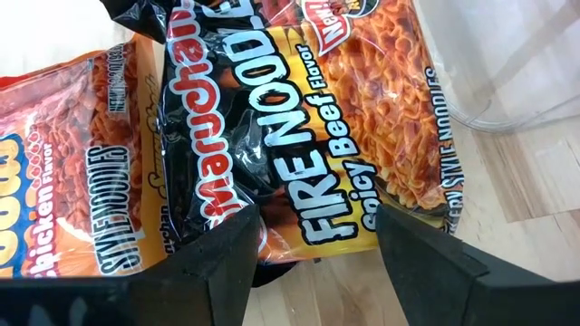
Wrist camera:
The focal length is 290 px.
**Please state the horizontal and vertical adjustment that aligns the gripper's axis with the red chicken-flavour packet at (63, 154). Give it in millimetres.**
The gripper should go 98 millimetres left and 21 millimetres up.

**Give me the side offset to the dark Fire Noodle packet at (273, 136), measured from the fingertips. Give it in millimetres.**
Should be 17 millimetres left.

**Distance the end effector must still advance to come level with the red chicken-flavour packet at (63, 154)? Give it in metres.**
About 0.010 metres.

